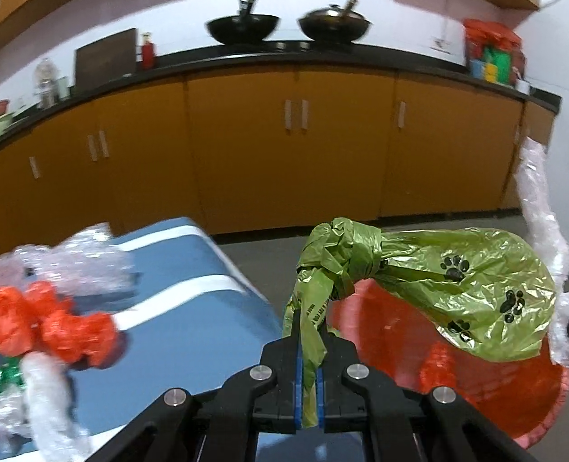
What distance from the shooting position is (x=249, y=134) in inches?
37.11

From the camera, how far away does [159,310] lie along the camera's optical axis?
0.263 meters

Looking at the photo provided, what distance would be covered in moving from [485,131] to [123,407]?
1.477m

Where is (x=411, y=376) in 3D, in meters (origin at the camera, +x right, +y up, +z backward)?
(0.197, -0.229, -0.361)

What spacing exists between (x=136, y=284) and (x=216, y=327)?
0.424ft

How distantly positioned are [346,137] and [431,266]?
96.4cm

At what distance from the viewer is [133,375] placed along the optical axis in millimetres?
198

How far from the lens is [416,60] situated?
128.1 cm

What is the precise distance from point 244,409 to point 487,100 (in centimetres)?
139.6

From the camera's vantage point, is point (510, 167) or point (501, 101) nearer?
point (501, 101)

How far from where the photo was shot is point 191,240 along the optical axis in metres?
0.372

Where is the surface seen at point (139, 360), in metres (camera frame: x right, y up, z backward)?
(-0.138, -0.117, -0.212)

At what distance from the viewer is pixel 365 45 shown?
1.232 meters

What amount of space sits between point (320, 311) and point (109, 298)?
0.289 metres

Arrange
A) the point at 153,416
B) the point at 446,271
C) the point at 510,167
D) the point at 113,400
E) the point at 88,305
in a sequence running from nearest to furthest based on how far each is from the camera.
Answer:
the point at 153,416
the point at 446,271
the point at 113,400
the point at 88,305
the point at 510,167

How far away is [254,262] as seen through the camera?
110.4 cm

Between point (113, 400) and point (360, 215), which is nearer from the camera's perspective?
point (113, 400)

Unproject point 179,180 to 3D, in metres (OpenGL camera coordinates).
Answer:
(-0.406, 0.195, -1.003)

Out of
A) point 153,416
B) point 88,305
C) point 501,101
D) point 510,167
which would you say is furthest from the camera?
point 510,167

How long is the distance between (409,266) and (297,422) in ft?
0.262

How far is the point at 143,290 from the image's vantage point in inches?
11.29

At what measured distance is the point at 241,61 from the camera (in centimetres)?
78.6

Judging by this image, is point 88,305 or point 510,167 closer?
point 88,305
